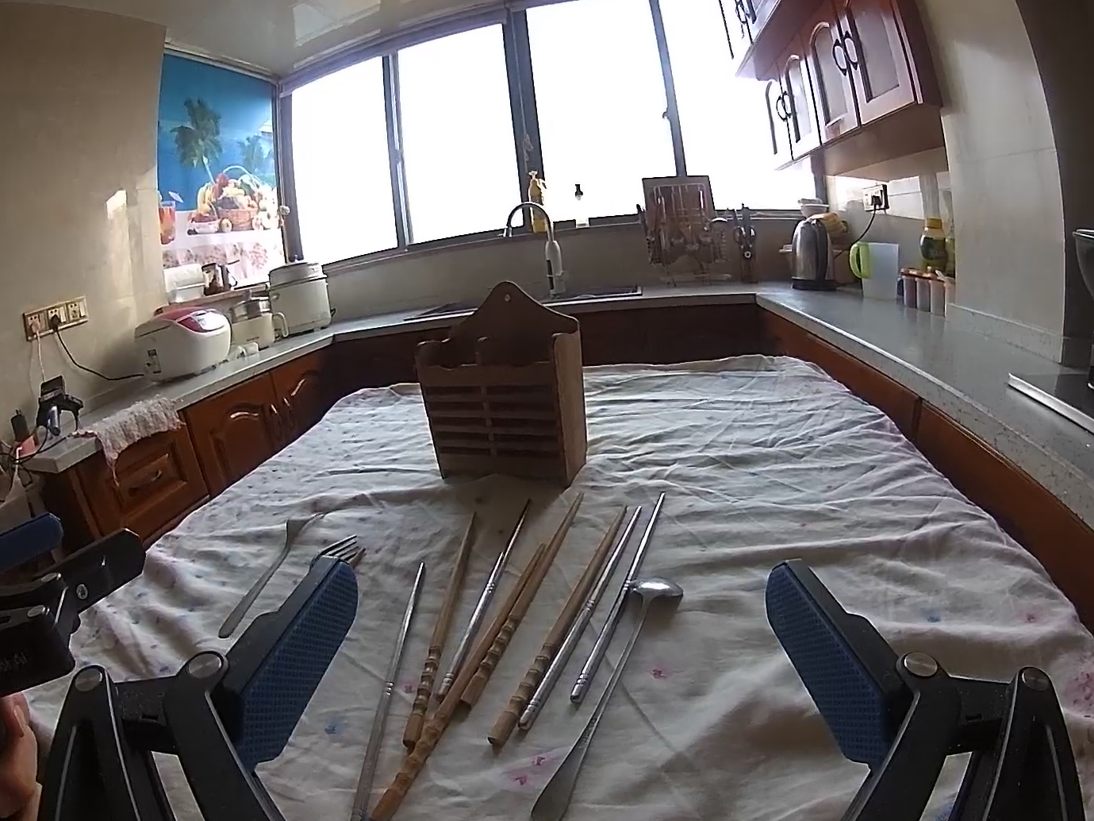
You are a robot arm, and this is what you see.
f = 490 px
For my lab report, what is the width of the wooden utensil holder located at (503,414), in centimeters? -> 16
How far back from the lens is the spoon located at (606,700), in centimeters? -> 21
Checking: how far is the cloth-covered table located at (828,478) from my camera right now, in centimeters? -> 39
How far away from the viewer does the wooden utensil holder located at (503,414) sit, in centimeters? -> 45
